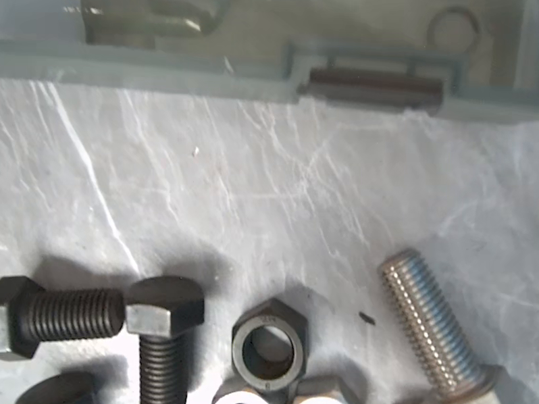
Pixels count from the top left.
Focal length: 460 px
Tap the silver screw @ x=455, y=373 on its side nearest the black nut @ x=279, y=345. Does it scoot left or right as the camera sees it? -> right
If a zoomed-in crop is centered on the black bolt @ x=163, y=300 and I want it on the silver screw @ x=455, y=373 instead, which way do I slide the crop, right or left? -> right
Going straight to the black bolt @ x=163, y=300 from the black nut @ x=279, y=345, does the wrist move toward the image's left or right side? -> left
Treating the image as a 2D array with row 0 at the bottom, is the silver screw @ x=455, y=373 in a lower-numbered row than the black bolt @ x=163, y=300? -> yes
